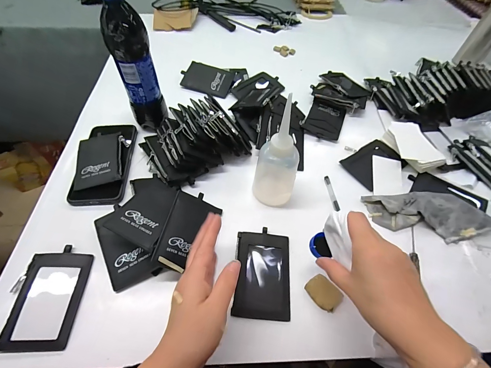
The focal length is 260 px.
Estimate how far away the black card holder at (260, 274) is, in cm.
34.1
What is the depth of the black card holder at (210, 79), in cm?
57.7
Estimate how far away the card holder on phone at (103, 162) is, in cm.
43.1
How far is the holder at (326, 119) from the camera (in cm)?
52.1
